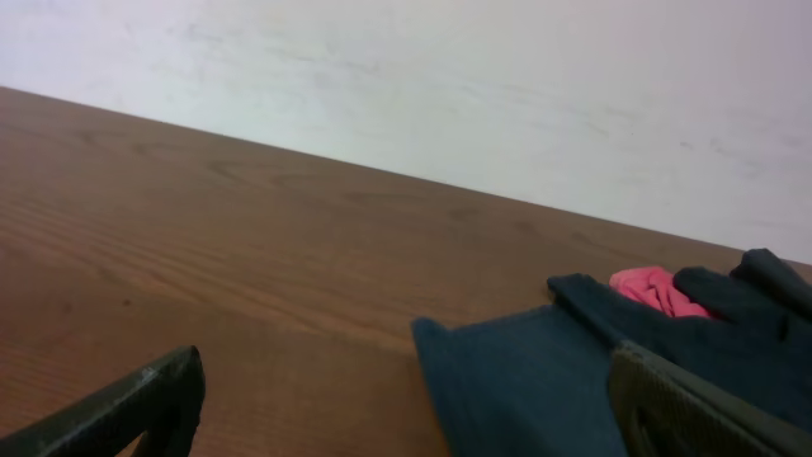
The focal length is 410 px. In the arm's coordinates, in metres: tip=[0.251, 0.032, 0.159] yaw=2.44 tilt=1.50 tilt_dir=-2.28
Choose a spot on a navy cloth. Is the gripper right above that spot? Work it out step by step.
Navy cloth: pixel (517, 367)
Where the gripper would land: below the picture
Gap right in the picture ~ 0.112 m
Gap up in the picture ~ 0.167 m
Picture right, in the arm's axes = (cos(yaw), sin(yaw)) = (cos(2.44), sin(2.44)) = (-0.764, 0.645)
Picture up, in the arm's axes = (-sin(yaw), cos(yaw)) = (-0.645, -0.764)
Move = gap right * picture right + gap up * picture up = 0.112 * (-0.764, 0.645) + 0.167 * (-0.645, -0.764) = (-0.193, -0.055) m
Goal = tip + move = (0.251, 0.032) + (-0.193, -0.055) = (0.058, -0.023) m
Distance to move = sqrt((-0.193)**2 + (-0.055)**2) = 0.201 m
Lined up (within 0.02 m)? 0.201 >= 0.02, so no
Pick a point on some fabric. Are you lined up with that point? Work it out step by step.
Fabric: pixel (643, 284)
Where the gripper would land: below the picture
Gap right in the picture ~ 0.282 m
Gap up in the picture ~ 0.296 m
Picture right, in the arm's axes = (cos(yaw), sin(yaw)) = (cos(2.44), sin(2.44)) = (-0.764, 0.645)
Picture up, in the arm's axes = (-sin(yaw), cos(yaw)) = (-0.645, -0.764)
Move = gap right * picture right + gap up * picture up = 0.282 * (-0.764, 0.645) + 0.296 * (-0.645, -0.764) = (-0.406, -0.044) m
Goal = tip + move = (0.251, 0.032) + (-0.406, -0.044) = (-0.155, -0.012) m
Distance to move = sqrt((-0.406)**2 + (-0.044)**2) = 0.408 m
Lined up (within 0.02 m)? 0.408 >= 0.02, so no
